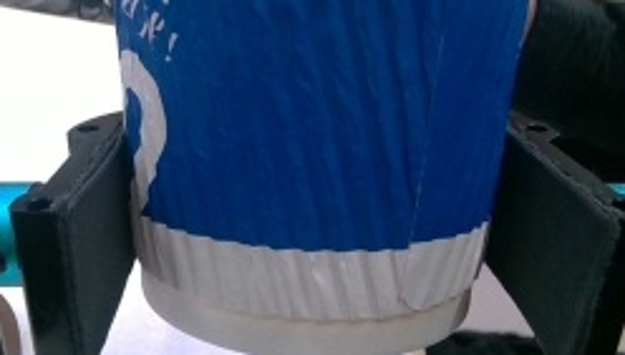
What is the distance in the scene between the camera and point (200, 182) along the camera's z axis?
76 millimetres

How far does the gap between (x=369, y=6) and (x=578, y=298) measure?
1.85 inches

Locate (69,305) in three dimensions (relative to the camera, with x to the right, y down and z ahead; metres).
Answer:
(-0.033, 0.018, 0.073)

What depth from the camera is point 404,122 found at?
7.1 centimetres

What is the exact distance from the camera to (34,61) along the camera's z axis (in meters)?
0.479

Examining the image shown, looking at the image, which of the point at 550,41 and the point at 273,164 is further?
the point at 550,41

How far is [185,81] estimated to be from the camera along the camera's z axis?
0.232 ft

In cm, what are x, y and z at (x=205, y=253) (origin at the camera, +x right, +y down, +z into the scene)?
(-1.6, 1.1, 7.9)

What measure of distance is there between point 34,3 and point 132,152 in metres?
1.954

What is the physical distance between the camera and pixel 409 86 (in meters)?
0.069

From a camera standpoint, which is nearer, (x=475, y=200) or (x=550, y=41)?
(x=475, y=200)

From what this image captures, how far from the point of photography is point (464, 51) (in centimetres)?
7.1

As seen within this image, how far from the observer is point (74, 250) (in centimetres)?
7.1

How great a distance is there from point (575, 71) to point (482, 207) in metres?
0.271

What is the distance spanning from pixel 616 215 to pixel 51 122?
41.7cm

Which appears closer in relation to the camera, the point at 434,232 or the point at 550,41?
the point at 434,232

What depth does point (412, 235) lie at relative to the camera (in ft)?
0.253

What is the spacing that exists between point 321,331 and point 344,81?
0.036 metres

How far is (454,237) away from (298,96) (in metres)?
0.031

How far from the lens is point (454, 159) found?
7.7cm

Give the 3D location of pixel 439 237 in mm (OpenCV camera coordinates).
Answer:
(18, 8, 79)
